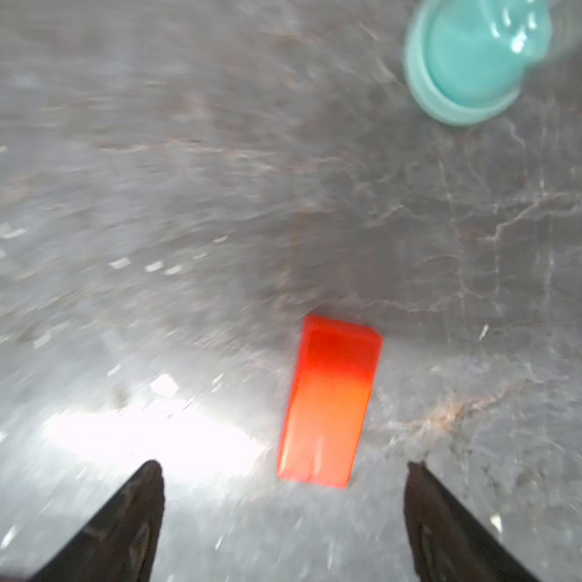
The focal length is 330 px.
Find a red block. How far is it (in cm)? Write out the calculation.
Pixel: (339, 356)
Edges: (314, 482), (345, 323)
Apparent span = sqrt((345 - 314)^2 + (482 - 323)^2) = 162 px
Real span: about 5.9 cm
Distance = focal length * real span / apparent span = 330 * 5.9 / 162 = 12.0 cm
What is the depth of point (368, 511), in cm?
14.7
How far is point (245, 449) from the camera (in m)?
0.14
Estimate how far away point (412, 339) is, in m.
0.14
